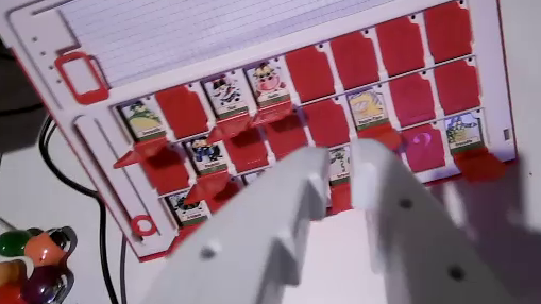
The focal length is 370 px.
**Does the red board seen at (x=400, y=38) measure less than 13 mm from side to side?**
No.

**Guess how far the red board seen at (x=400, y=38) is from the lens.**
The distance between the lens and the red board seen at (x=400, y=38) is 9.5 in.

